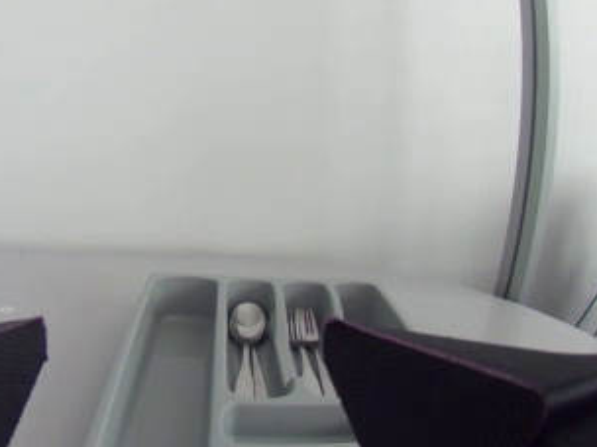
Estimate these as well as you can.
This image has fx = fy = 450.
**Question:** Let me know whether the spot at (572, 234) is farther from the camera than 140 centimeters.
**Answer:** no

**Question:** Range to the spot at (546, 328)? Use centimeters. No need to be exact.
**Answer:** ~59 centimeters

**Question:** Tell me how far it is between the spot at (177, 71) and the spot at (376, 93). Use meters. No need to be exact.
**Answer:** ~0.37 meters

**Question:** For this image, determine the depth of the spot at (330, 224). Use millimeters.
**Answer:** ~858 millimeters

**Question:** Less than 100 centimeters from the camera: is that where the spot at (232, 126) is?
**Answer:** yes

